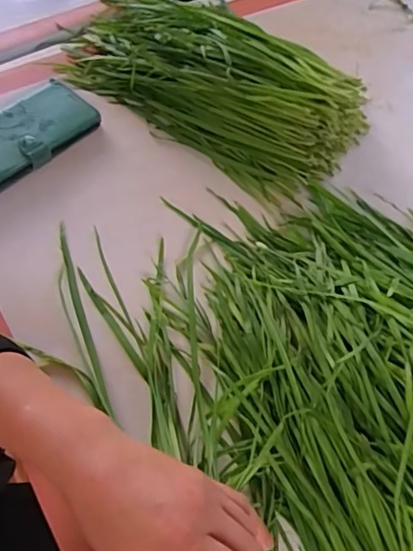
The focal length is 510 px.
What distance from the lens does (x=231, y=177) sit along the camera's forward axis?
51.4 centimetres

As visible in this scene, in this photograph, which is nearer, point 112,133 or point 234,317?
point 234,317

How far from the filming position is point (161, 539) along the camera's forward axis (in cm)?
26.0

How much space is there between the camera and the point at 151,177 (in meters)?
0.512

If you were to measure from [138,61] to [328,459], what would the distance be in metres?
0.431

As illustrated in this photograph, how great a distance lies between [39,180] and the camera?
489mm

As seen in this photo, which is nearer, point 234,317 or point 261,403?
point 261,403

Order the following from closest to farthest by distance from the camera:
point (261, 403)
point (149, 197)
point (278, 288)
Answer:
point (261, 403) → point (278, 288) → point (149, 197)

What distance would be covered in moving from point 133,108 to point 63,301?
238mm

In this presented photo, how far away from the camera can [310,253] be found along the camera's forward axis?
0.448 meters

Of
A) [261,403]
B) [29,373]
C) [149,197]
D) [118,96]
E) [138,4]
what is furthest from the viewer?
[138,4]

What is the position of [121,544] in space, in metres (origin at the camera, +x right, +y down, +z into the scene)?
(-0.045, 0.144, 0.268)

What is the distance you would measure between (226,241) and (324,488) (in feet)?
0.750

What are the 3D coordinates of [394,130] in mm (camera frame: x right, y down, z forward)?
(208, -160, 580)

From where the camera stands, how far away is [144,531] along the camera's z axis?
0.867ft

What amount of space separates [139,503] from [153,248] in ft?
0.782

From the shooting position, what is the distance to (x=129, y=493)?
0.908 ft

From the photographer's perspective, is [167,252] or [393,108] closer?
[167,252]

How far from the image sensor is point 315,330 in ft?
1.272

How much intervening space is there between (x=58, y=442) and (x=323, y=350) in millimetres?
193

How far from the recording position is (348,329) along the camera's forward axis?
0.377m

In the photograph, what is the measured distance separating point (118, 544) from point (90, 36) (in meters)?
0.538

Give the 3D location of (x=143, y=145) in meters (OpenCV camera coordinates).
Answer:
(-0.065, -0.133, 0.533)
